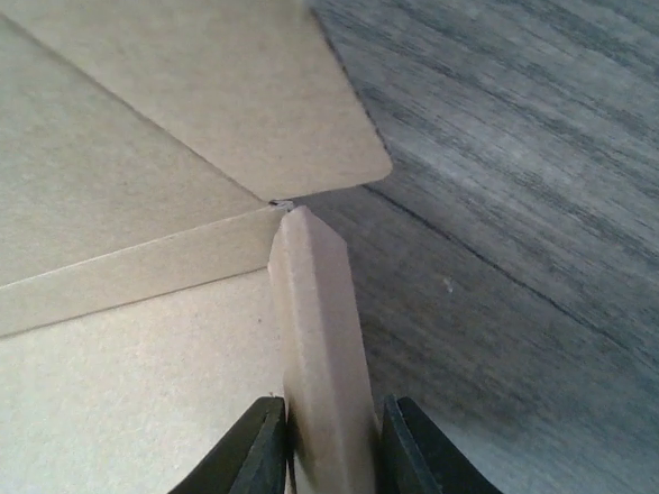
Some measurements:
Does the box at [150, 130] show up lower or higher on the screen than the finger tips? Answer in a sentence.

The box at [150, 130] is higher in the picture.

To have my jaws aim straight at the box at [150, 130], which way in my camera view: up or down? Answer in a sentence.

To point right at the box at [150, 130], the image-frame shift for the gripper is up.

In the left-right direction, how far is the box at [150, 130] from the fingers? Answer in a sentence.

Measured left/right from the fingertips, the box at [150, 130] sits 0.026 m to the left.

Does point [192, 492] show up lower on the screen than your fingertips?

Yes.

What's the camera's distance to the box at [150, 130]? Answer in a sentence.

The range from the camera to the box at [150, 130] is 0.061 m.

